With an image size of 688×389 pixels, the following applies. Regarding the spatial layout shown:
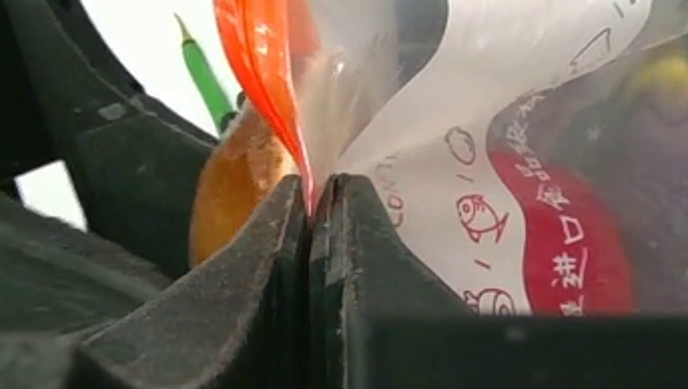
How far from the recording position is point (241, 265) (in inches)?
4.03

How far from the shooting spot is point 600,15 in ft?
0.62

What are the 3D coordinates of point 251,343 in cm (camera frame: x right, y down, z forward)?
(-0.8, 1.3, 8.1)

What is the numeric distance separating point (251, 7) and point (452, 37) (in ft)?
0.14

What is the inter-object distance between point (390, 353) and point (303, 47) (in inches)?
3.94

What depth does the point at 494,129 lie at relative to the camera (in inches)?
7.27

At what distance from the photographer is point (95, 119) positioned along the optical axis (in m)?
0.23

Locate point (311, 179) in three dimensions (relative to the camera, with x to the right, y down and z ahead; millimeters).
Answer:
(-5, -3, 133)

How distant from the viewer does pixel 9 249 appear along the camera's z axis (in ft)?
0.51

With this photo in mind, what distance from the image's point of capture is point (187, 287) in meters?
0.10

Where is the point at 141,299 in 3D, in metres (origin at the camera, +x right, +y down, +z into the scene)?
(-0.035, 0.018, 0.154)

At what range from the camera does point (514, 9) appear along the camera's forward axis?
0.17 m

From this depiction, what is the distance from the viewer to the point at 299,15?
138 mm

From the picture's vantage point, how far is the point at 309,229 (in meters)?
0.13

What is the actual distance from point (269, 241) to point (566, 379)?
0.08m
